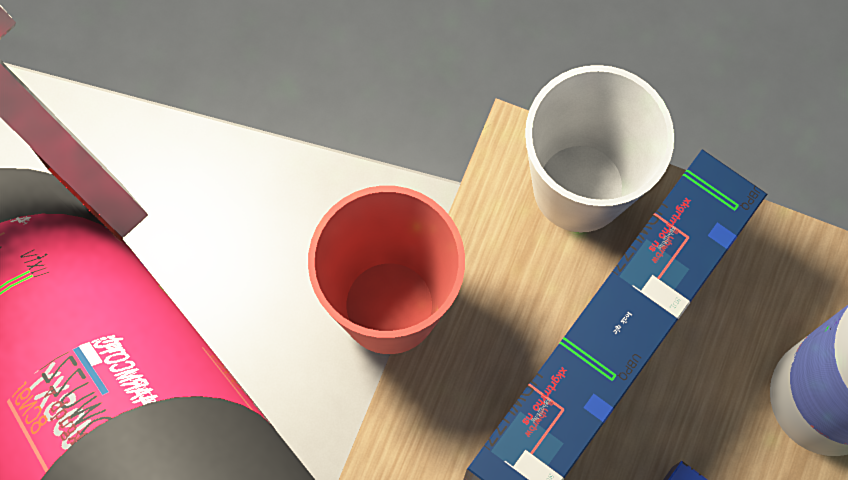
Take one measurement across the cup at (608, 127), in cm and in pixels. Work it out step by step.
Physical size: about 7.4 cm
Edges: (534, 190), (653, 90)
Size in pixels = sqrt((653 - 534)^2 + (190 - 90)^2) = 155 px
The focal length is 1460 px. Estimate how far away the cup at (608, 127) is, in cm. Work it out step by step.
Depth = focal length * physical size / size in pixels = 1460 * 7.4 / 155 = 69.7 cm
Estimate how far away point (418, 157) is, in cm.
145.6
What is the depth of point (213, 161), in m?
0.758
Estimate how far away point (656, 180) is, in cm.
67.2
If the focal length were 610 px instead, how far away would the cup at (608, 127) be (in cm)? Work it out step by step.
Depth = focal length * physical size / size in pixels = 610 * 7.4 / 155 = 29.1 cm
